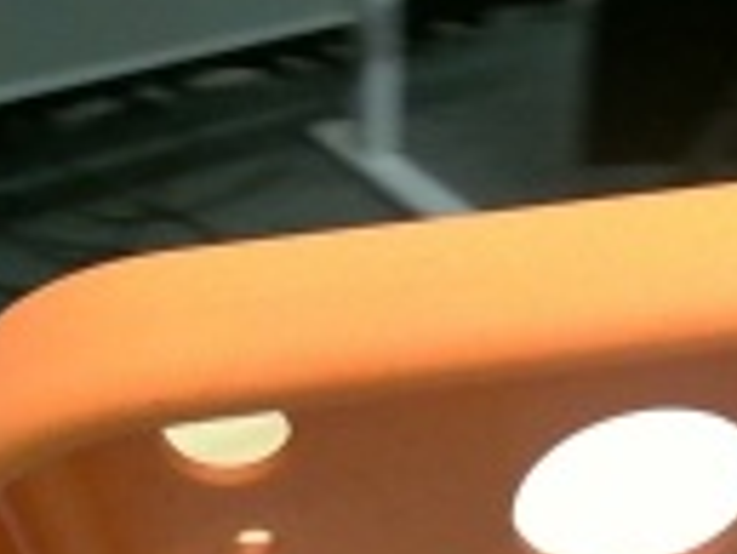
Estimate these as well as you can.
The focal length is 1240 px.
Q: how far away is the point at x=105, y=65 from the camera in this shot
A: 1.70 m
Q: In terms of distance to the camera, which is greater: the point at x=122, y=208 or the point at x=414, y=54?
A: The point at x=414, y=54
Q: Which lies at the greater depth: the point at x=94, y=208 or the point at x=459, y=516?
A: The point at x=94, y=208
